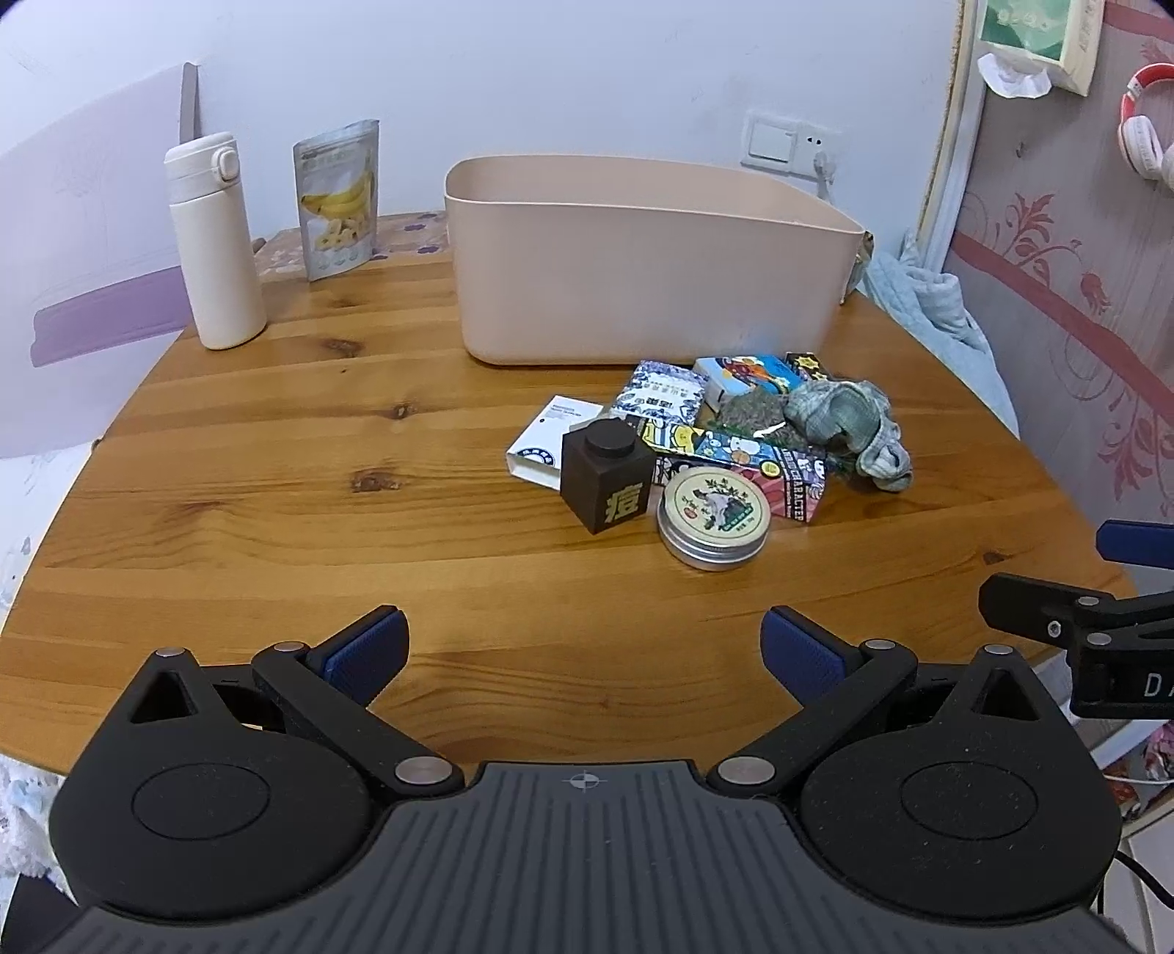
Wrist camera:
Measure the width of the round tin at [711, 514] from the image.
0.052 m

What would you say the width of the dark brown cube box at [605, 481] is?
0.051 m

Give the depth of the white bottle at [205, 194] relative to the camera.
0.295 m

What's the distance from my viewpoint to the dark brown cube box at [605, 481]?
0.242 m

